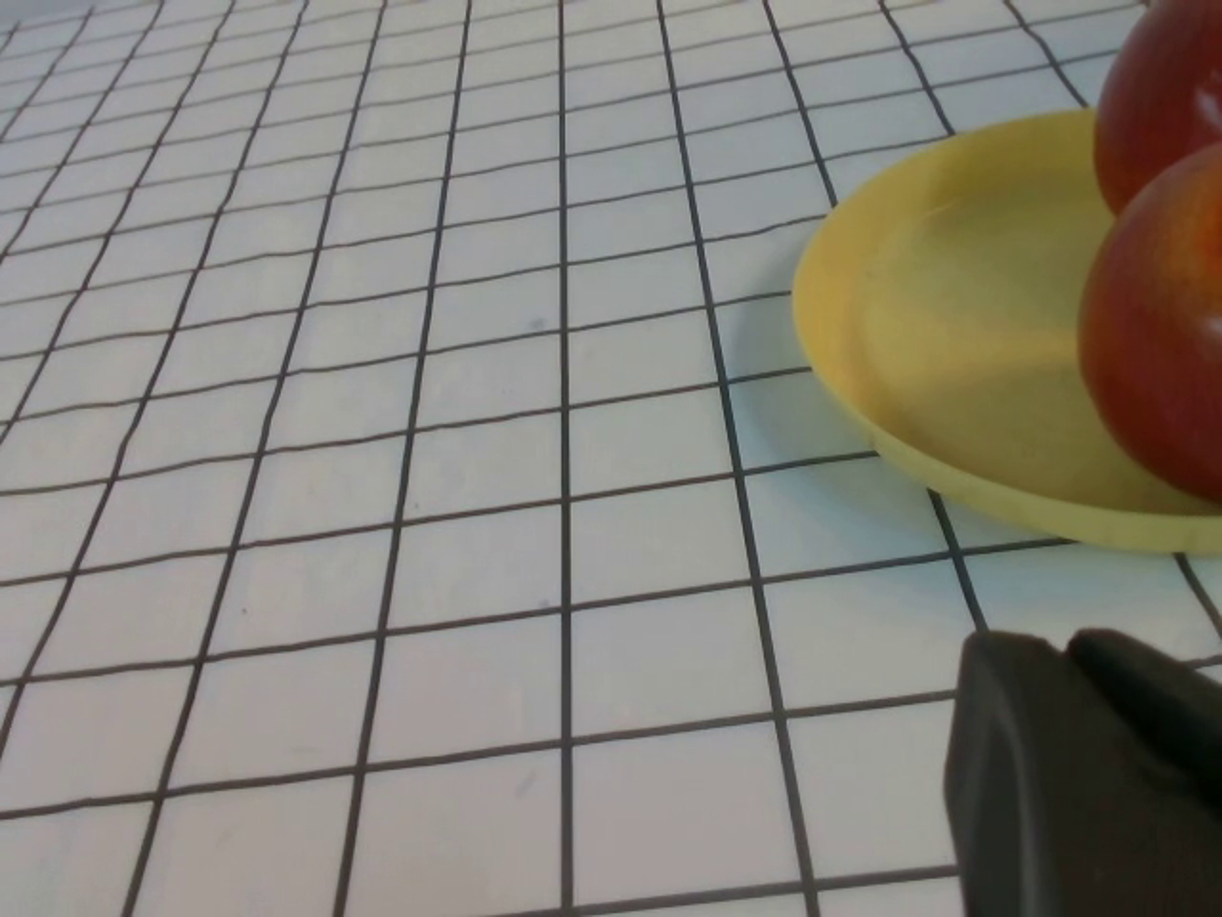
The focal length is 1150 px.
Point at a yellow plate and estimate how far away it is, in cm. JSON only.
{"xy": [940, 281], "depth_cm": 35.6}
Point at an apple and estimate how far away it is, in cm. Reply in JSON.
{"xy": [1152, 304], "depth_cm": 25.0}
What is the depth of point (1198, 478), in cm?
25.8
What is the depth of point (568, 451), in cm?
34.2
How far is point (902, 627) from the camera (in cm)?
27.1
